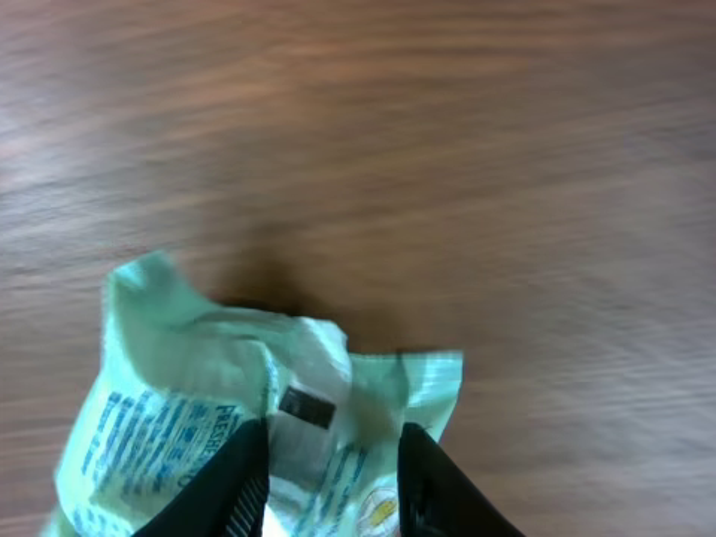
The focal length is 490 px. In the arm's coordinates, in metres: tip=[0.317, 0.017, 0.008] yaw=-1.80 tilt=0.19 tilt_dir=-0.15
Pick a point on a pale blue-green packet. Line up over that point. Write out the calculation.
Pale blue-green packet: pixel (206, 358)
Spot straight below the gripper: (332, 427)
Gap right in the picture ≈ -0.027 m
Gap up in the picture ≈ 0.013 m
Picture right, in the arm's axes = (cos(yaw), sin(yaw)) = (cos(-1.80), sin(-1.80)) = (-0.227, -0.974)
Picture up, in the arm's axes = (-sin(yaw), cos(yaw)) = (0.974, -0.227)
Move = gap right × picture right + gap up × picture up = -0.027 × (-0.227, -0.974) + 0.013 × (0.974, -0.227) = (0.019, 0.023) m
Goal = tip + move = (0.317, 0.017) + (0.019, 0.023) = (0.336, 0.040) m
Length of the move = √(0.019² + 0.023²) = 0.030 m
Lined up before moving (within 0.02 m)? 0.030 ≥ 0.02, so no
